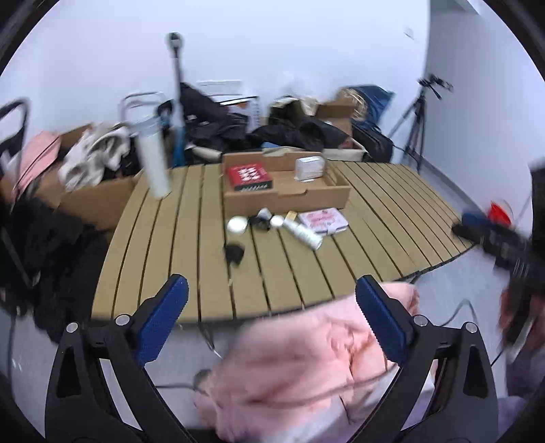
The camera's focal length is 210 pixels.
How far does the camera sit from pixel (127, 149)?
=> 58.8 centimetres
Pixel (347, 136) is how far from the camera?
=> 73.8 centimetres
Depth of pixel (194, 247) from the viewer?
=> 40.8 centimetres
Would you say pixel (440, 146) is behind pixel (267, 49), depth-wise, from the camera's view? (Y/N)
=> Y
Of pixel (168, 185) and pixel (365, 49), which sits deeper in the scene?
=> pixel (365, 49)
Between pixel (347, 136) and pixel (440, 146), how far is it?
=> 219.5 centimetres
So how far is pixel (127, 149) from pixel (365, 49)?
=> 138.3 centimetres
